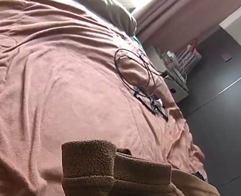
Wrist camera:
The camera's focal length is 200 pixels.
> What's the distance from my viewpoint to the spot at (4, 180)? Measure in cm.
~19 cm
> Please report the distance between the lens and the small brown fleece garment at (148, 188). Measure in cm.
~12 cm
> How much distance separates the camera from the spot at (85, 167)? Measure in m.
~0.10 m
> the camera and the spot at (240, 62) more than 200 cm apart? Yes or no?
no
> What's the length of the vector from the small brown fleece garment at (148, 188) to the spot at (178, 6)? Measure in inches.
~67 in
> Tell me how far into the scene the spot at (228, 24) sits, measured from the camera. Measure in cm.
~175 cm
